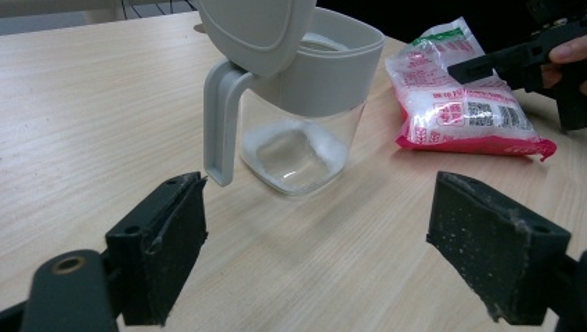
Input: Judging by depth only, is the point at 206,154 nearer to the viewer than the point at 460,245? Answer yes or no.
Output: No
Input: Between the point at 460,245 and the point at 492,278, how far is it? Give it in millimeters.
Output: 12 mm
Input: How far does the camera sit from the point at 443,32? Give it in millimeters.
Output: 366 mm
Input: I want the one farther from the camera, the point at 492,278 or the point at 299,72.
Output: The point at 299,72
